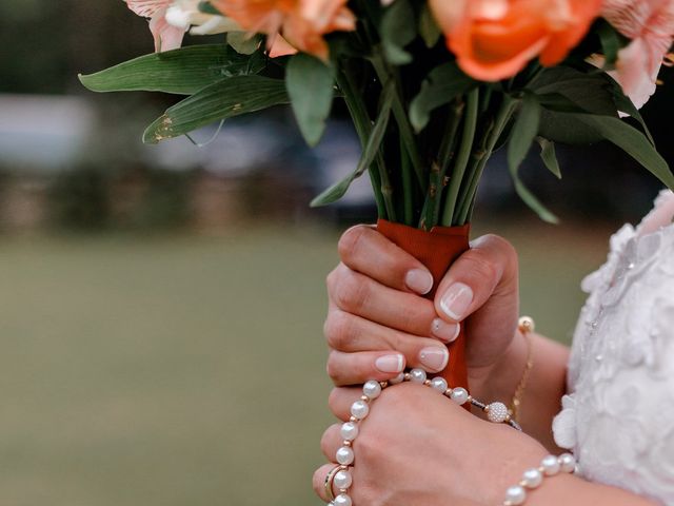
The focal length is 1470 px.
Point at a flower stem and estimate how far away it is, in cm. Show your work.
Location: (461, 157)
Opposite edges: (445, 226), (478, 89)
Apparent size = √((478 - 445)² + (226 - 89)²) = 141 px
Actual size ≈ 6.4 cm
Depth = focal length × actual size / apparent size = 1470 × 6.4 / 141 = 66.7 cm
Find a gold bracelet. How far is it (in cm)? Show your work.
Location: (520, 388)
Opposite edges: (516, 421), (530, 317)
Apparent size = √((530 - 516)² + (421 - 317)²) = 105 px
Actual size ≈ 6.1 cm
Depth = focal length × actual size / apparent size = 1470 × 6.1 / 105 = 85.4 cm
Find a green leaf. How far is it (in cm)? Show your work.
Location: (174, 70)
Opposite edges: (83, 82), (262, 59)
Apparent size = √((262 - 83)² + (82 - 59)²) = 180 px
Actual size ≈ 8.6 cm
Depth = focal length × actual size / apparent size = 1470 × 8.6 / 180 = 70.2 cm
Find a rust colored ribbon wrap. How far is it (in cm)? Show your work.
Location: (438, 264)
Opposite edges: (423, 230), (466, 388)
Apparent size = √((466 - 423)² + (388 - 230)²) = 164 px
Actual size ≈ 7.9 cm
Depth = focal length × actual size / apparent size = 1470 × 7.9 / 164 = 70.8 cm
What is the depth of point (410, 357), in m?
0.707
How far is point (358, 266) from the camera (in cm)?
72.5
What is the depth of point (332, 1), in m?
0.577
